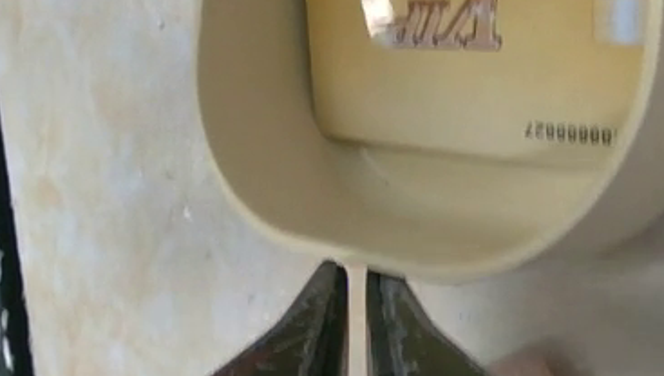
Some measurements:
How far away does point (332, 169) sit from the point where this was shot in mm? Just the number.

181

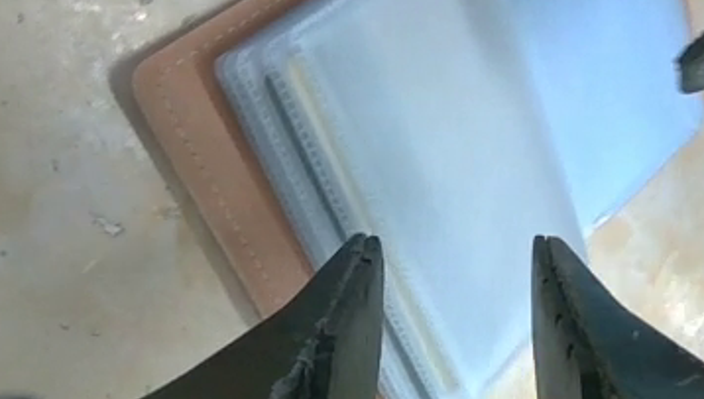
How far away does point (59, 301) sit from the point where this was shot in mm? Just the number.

152

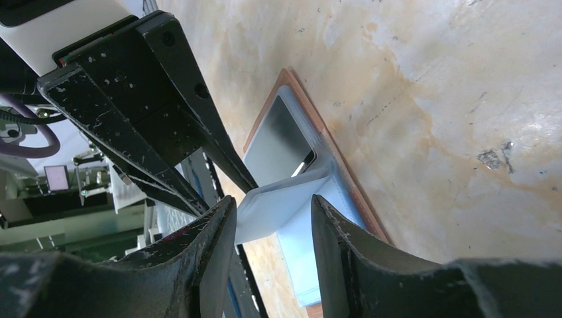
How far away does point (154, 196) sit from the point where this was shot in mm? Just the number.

202

